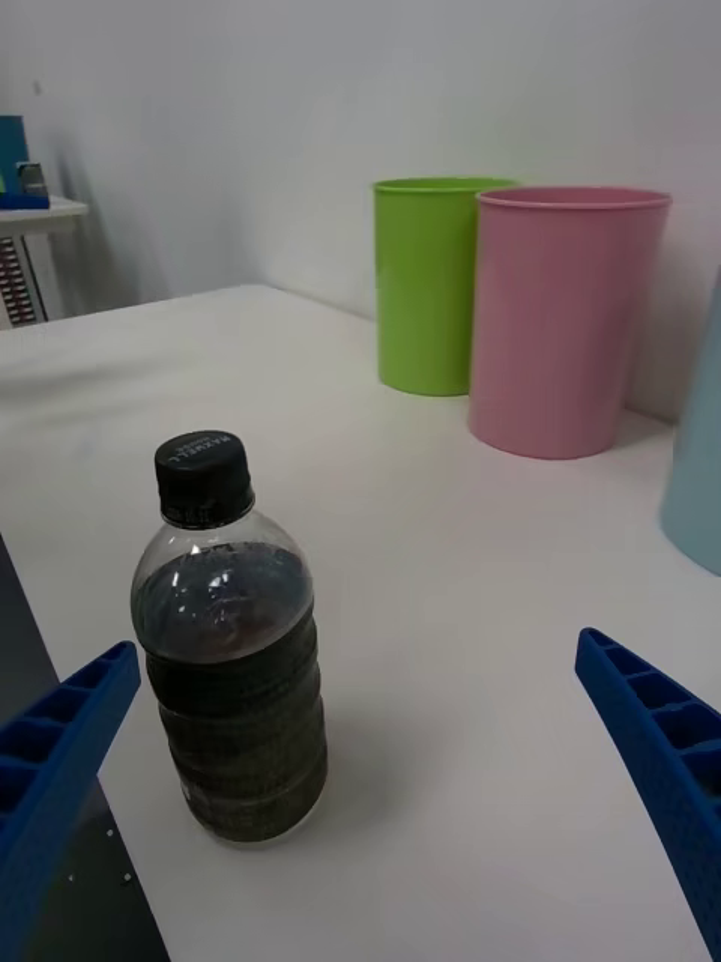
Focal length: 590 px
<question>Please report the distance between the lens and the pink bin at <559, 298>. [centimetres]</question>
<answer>The pink bin at <559, 298> sits about 48.4 centimetres away.</answer>
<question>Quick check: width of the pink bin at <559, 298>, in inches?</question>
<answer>About 5.6 inches across.</answer>
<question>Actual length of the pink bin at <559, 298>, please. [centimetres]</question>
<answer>26.2 centimetres or so.</answer>
